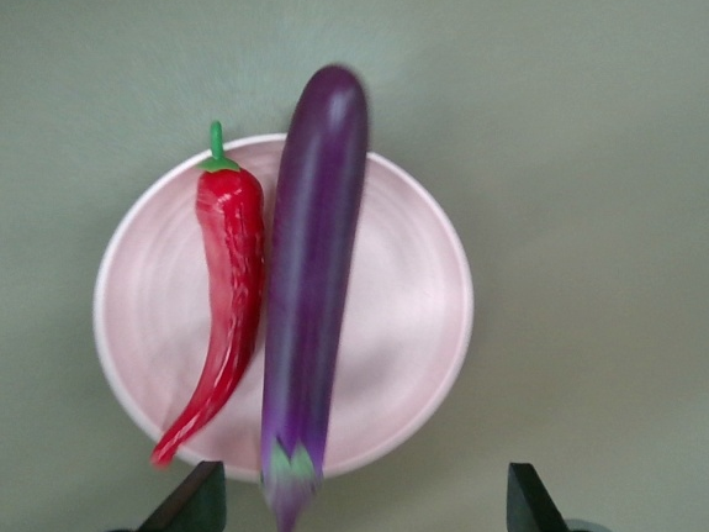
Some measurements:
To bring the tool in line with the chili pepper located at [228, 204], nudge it left.
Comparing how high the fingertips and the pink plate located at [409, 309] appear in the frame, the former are lower.
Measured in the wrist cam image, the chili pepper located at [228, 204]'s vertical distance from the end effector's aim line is 99 millimetres up.
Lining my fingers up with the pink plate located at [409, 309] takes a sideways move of 17 millimetres to the right.
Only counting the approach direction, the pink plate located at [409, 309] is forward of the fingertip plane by 130 millimetres.
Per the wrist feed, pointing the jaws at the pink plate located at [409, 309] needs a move up.
